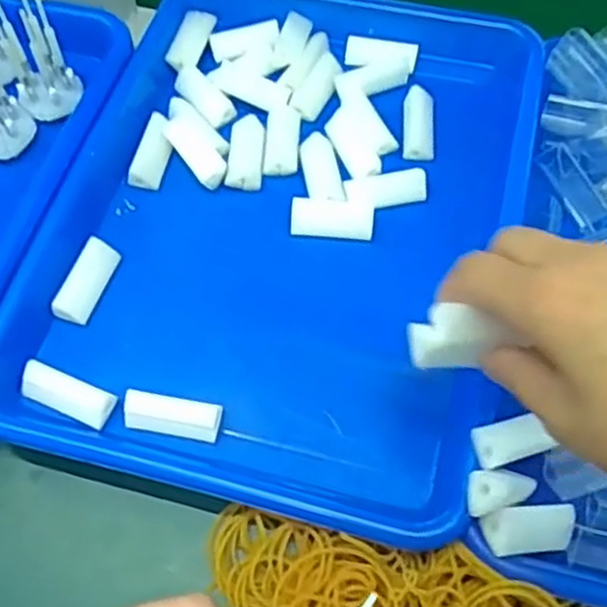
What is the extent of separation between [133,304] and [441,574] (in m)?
0.209

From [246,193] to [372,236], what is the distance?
0.080m

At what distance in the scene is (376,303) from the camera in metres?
0.393

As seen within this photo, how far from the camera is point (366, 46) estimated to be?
18.28 inches

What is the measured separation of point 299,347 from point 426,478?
0.096 meters

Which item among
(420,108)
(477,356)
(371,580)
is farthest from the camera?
(420,108)

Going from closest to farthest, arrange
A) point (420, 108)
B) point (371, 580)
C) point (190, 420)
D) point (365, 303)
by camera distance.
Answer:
point (371, 580) → point (190, 420) → point (365, 303) → point (420, 108)

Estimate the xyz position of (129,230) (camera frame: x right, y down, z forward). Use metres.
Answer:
(-0.099, -0.041, 0.410)

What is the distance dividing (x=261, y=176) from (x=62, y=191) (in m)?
0.112

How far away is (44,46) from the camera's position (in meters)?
0.424

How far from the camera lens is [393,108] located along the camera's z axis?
45.2 centimetres

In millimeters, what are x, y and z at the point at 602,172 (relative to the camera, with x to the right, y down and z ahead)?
(171, -75, 412)

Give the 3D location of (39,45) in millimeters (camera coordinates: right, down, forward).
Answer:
(-155, -152, 422)

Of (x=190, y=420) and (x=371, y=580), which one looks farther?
(x=190, y=420)

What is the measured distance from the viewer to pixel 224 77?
0.453 meters

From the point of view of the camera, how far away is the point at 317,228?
0.405 meters

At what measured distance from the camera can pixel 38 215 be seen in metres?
0.385

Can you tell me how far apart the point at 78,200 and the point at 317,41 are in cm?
18.6

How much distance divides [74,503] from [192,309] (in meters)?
0.117

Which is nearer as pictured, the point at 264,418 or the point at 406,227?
the point at 264,418

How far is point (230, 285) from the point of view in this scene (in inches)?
16.00

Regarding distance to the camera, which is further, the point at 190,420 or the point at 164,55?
the point at 164,55

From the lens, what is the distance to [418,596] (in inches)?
11.99
